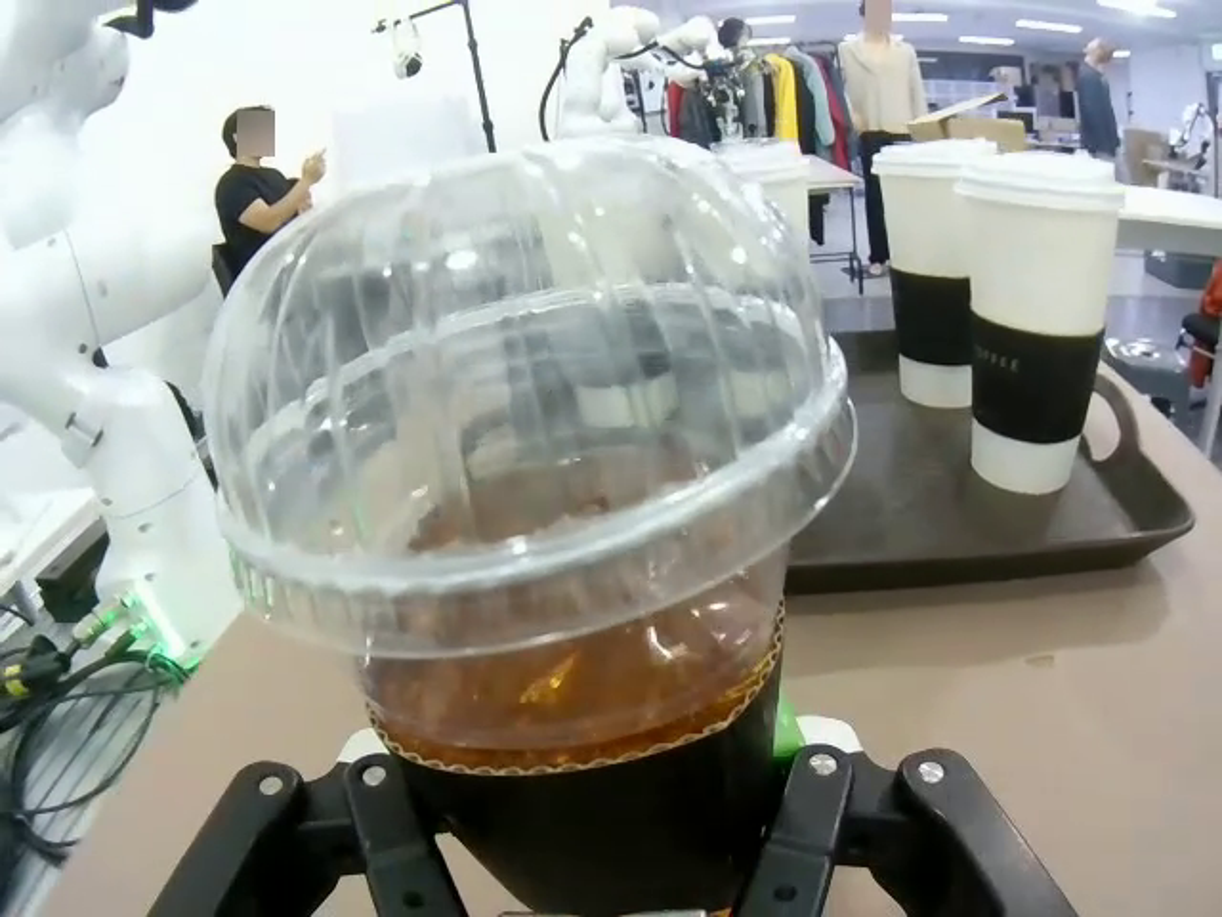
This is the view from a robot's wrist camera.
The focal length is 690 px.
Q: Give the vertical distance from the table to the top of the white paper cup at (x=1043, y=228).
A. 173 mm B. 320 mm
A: A. 173 mm
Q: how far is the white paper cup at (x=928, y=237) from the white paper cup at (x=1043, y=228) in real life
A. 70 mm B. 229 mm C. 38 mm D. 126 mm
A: D. 126 mm
